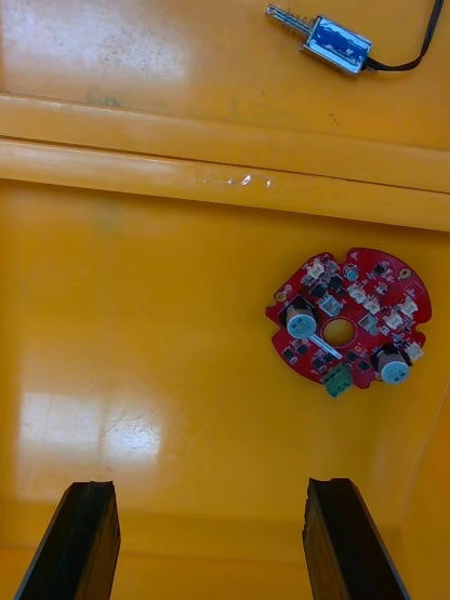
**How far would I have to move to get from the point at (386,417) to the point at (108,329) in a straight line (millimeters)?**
191

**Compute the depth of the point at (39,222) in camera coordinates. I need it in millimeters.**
234

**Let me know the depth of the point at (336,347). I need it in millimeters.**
260

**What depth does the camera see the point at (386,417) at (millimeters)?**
287

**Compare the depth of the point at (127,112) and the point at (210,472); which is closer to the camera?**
point at (127,112)

